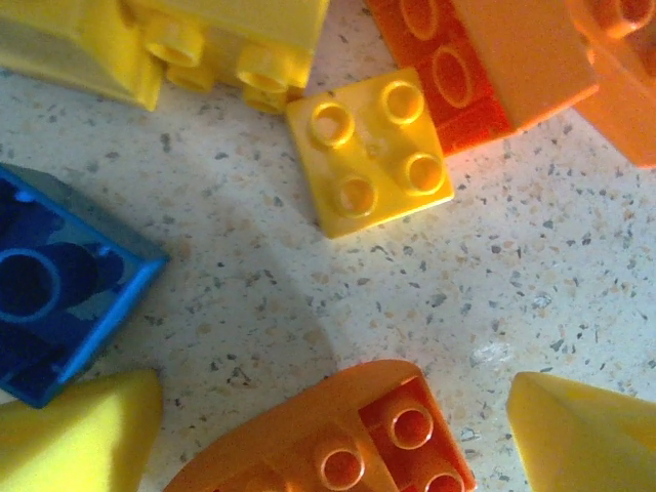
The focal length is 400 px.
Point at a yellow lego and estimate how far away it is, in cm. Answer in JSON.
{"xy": [367, 146], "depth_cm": 8.7}
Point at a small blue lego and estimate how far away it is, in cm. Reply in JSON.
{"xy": [76, 269], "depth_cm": 7.5}
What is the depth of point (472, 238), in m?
0.104
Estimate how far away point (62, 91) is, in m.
0.088
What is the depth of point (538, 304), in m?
0.108
